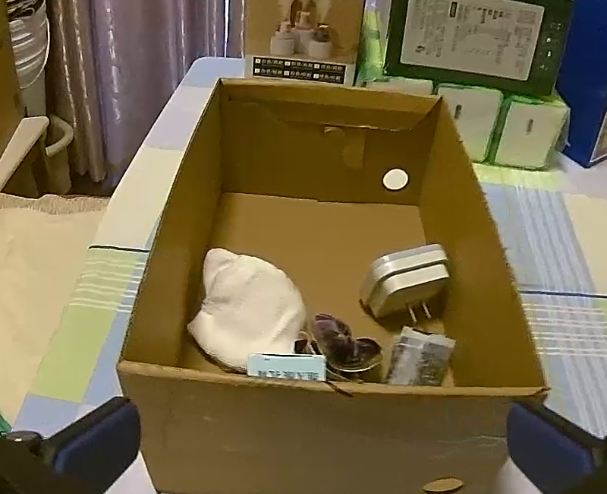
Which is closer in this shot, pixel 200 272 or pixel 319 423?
pixel 319 423

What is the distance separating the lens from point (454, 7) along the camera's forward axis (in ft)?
1.812

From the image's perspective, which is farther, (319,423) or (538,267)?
(538,267)

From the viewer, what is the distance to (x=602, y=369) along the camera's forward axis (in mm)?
433

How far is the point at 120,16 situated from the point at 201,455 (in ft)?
5.241

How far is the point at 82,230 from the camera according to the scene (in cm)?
94.0

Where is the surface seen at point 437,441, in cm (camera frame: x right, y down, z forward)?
(7.0, 10.2, 28.0)

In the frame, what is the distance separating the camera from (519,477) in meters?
0.354

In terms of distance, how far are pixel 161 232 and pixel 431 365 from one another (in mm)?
212

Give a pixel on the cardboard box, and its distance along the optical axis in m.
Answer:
(333, 437), 0.278 m

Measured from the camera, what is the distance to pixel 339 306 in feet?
1.558

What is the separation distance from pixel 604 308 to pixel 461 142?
222 millimetres

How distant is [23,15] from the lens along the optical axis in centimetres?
128.8

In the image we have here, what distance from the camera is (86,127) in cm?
174.3

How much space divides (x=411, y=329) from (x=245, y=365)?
129 mm

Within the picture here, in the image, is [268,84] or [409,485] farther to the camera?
[268,84]

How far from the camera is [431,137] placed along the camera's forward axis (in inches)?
20.82

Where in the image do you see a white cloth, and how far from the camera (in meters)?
[250,308], 0.412 meters

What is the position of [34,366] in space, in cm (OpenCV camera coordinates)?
(-37.9, 16.5, 72.0)
